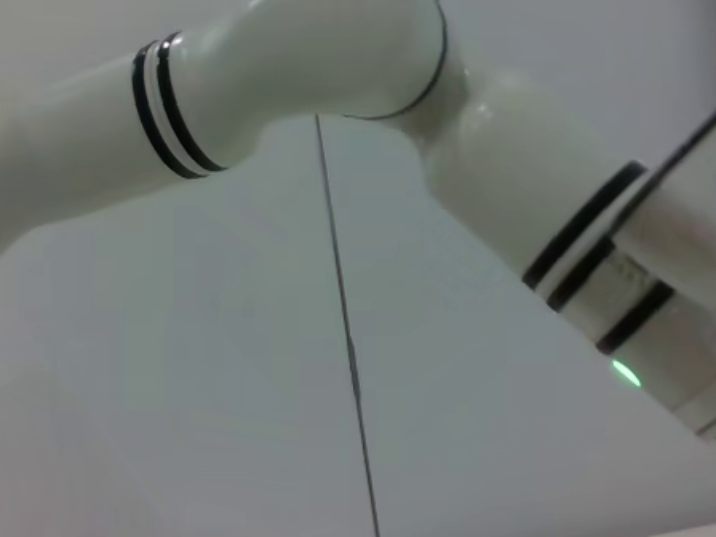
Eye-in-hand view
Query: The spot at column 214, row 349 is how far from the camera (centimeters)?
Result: About 81.8 cm.
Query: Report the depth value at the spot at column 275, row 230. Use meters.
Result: 0.816 m, roughly.
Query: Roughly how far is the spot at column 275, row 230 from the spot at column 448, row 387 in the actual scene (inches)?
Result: The distance is about 8.0 in.
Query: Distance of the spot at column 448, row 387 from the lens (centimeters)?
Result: The depth is 84.7 cm.
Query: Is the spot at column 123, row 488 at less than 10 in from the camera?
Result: no
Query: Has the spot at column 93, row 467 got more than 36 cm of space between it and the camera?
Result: yes
